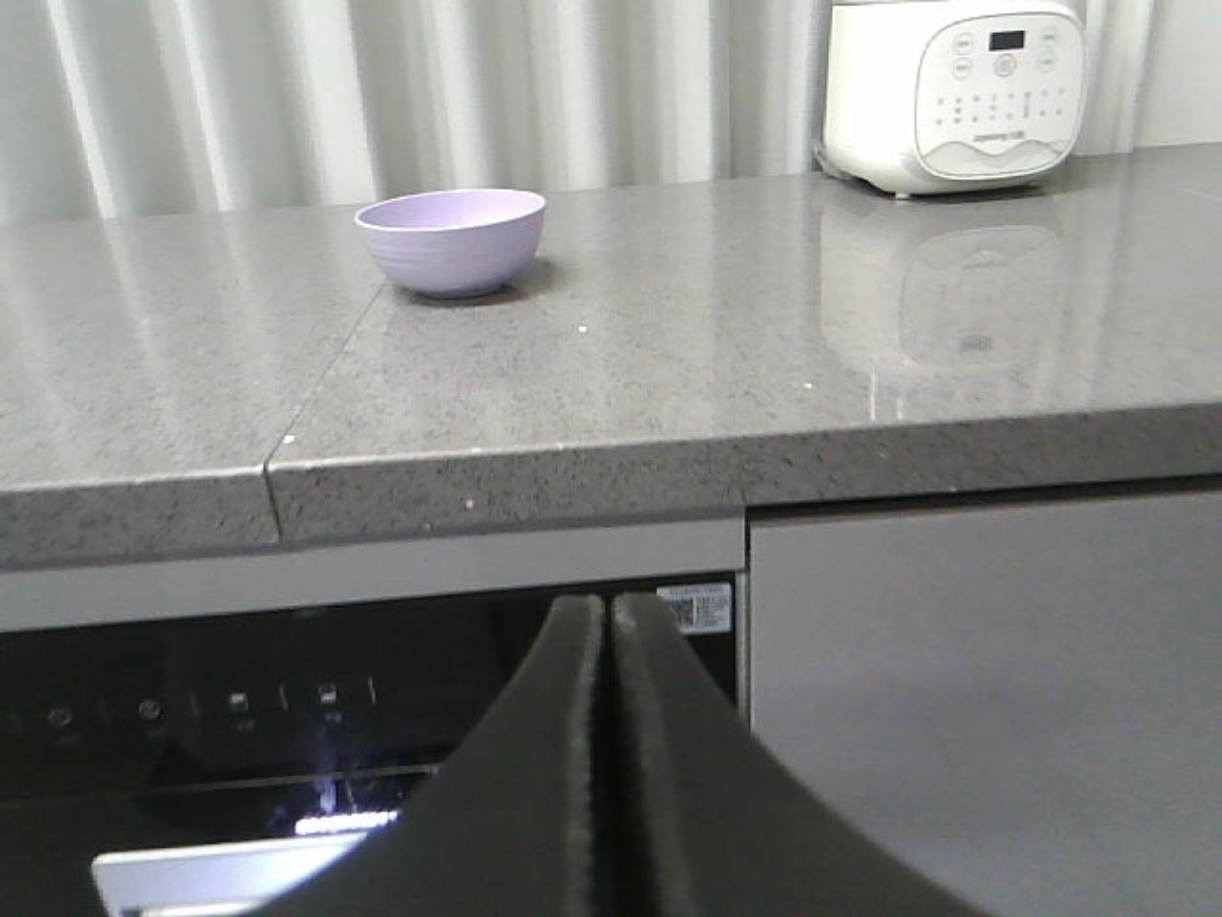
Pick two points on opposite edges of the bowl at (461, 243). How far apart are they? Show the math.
Real span ≈ 11.2 cm
Endpoints: (367, 243), (537, 243)
Apparent span = 537 − 367 = 170 px
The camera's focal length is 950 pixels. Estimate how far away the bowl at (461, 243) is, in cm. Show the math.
Distance = focal length × real span / apparent span = 950 × 11.2 / 170 = 62.6 cm
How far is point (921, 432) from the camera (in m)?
0.442
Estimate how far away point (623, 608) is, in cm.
11.3
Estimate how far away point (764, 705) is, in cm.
52.2
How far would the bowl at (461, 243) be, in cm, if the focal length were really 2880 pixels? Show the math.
Distance = focal length × real span / apparent span = 2880 × 11.2 / 170 = 189.7 cm
